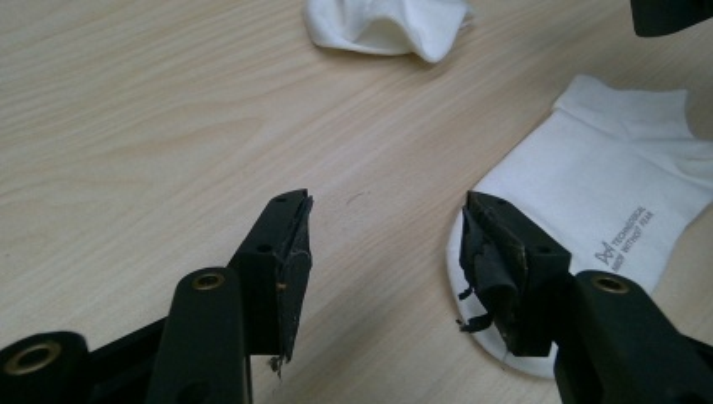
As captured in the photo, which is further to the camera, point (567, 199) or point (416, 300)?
point (567, 199)

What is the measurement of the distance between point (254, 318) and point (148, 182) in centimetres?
11.0

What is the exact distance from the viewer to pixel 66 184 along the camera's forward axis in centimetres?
14.5

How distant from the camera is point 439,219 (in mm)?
159

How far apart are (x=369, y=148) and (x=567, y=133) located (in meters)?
0.10

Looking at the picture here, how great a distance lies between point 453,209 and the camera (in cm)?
16.2

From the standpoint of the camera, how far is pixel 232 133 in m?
0.17

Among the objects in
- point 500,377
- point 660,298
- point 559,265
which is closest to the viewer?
point 559,265

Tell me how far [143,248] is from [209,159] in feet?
0.15

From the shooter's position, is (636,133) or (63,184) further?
(636,133)

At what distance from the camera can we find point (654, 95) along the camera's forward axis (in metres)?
0.22

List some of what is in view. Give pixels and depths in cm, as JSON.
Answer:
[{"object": "folded sock", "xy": [387, 26], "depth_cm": 18.9}, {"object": "flat sock", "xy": [606, 228], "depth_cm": 16.5}]

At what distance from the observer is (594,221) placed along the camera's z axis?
166 millimetres

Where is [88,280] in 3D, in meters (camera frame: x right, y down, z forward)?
(-0.095, 0.028, 0.128)

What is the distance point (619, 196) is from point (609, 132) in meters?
0.04

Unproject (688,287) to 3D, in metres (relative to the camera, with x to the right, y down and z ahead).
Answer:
(0.144, 0.037, 0.157)

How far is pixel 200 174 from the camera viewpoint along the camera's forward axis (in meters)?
0.15

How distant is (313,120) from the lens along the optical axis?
0.18 metres
